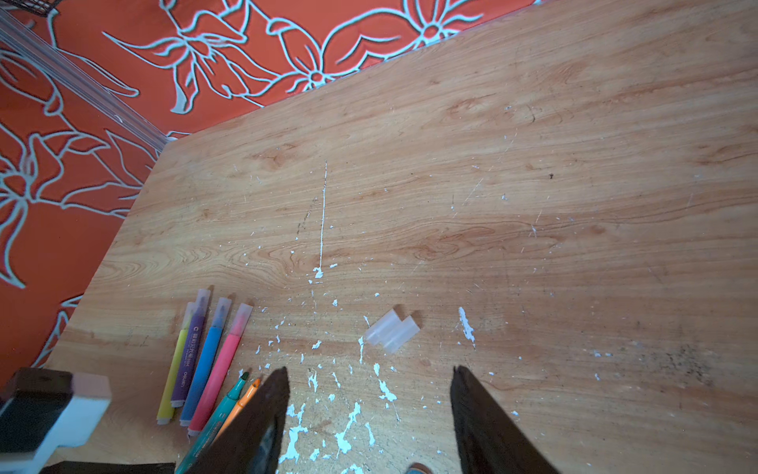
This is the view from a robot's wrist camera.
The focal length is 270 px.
the purple pen at [185, 374] sideways distance from gripper: 8.8 inches left
forward gap from the jaw tips along the gripper's pointing direction to the pink pen at [222, 364]: 5.9 inches
tool tip to the blue pen at [225, 303]: 12.8 inches
approach-axis distance from the jaw tips to the purple pen at [185, 374]: 6.1 inches
the pink pen at [222, 364] side relative to gripper (left/right): left
